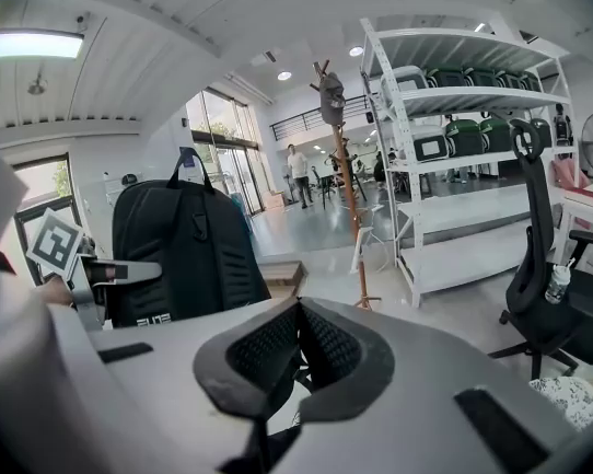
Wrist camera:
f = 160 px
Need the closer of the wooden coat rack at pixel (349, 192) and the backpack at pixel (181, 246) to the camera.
The backpack

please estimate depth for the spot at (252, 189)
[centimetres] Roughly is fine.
516 centimetres

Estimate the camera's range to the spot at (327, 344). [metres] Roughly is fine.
0.08 metres

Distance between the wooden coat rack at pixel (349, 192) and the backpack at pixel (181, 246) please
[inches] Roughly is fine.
32 inches

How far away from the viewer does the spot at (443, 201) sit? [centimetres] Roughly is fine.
108 centimetres

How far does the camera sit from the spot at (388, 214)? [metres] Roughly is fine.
2.27 metres

